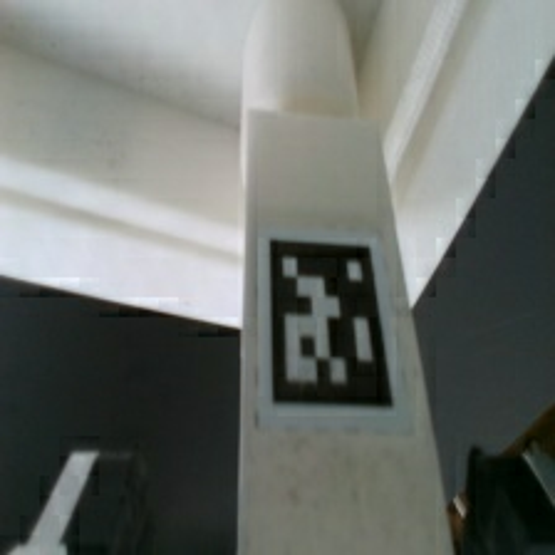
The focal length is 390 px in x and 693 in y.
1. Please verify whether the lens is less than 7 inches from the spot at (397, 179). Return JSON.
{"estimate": true}
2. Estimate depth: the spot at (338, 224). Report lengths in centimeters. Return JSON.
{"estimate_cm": 8.0}
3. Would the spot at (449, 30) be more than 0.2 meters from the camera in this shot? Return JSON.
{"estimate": false}
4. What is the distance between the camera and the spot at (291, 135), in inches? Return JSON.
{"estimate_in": 3.5}
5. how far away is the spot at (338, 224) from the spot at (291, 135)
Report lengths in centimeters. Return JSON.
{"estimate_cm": 1.7}
